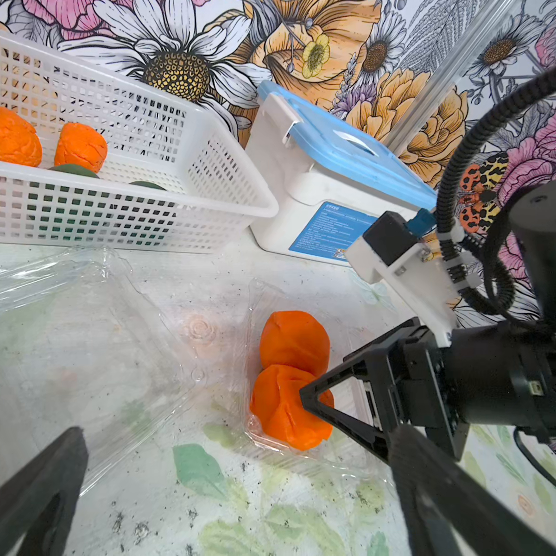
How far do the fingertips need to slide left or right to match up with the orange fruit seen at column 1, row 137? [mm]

Close to 241 mm left.

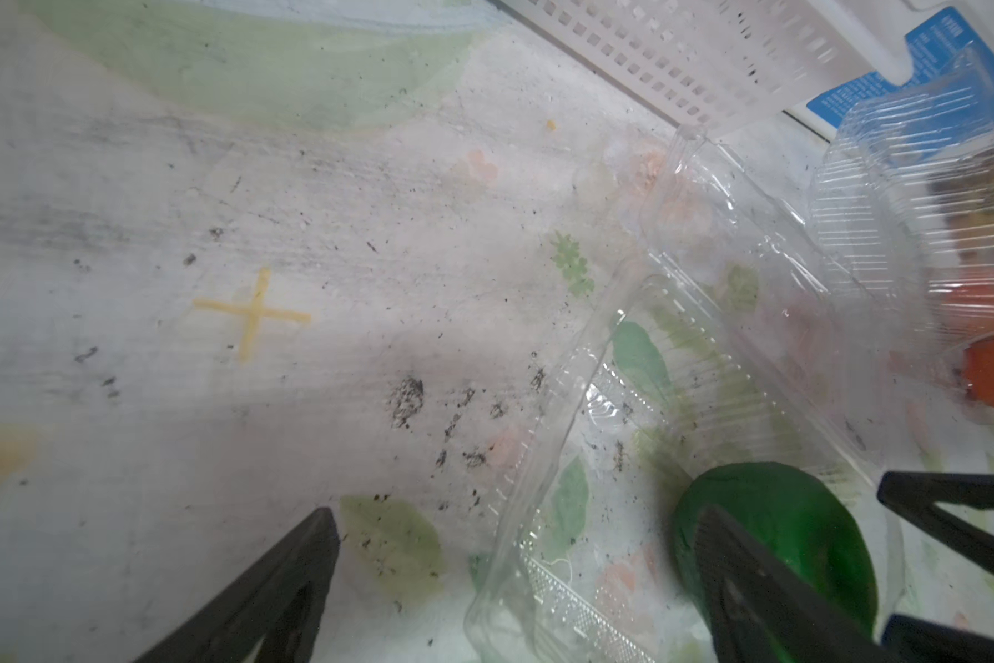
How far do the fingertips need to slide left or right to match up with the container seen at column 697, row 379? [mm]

Close to 100 mm right.

